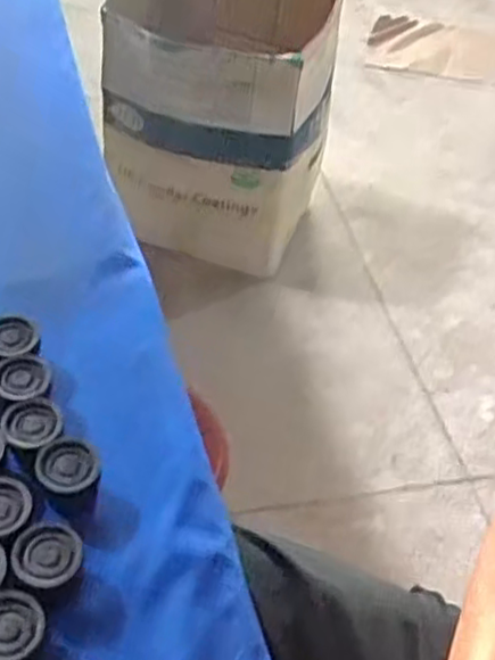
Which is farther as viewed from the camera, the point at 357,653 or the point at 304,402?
the point at 304,402

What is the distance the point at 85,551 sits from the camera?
0.418 m

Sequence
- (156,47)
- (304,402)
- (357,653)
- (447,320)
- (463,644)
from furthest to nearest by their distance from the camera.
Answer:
(447,320)
(304,402)
(156,47)
(357,653)
(463,644)

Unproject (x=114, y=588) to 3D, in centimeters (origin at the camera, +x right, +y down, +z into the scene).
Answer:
(-7.1, 13.8, 40.7)

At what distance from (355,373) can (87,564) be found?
3.472ft

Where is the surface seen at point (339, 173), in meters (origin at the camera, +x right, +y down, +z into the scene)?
(0.220, -0.375, 1.890)

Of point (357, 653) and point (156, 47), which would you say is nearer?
point (357, 653)

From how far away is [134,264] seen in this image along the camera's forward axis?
1.883 feet

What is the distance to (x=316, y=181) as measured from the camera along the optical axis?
159.5 cm

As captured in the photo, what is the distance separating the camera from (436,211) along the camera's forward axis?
1769mm

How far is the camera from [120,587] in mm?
408

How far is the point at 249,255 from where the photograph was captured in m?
1.536

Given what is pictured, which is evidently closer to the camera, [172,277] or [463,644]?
[463,644]

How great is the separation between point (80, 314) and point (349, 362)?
3.174ft

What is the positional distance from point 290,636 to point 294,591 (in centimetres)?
2.9

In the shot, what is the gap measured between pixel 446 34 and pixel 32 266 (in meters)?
2.073

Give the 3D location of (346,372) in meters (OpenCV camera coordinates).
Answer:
(0.181, 0.079, 1.434)

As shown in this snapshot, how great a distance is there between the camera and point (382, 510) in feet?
4.051

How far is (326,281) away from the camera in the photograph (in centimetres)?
154.3

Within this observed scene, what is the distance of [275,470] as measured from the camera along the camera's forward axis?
1.260m

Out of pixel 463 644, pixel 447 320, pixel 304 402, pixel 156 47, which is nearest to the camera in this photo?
pixel 463 644

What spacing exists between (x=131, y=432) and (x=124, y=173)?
3.286 feet

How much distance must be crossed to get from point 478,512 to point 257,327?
1.678 feet
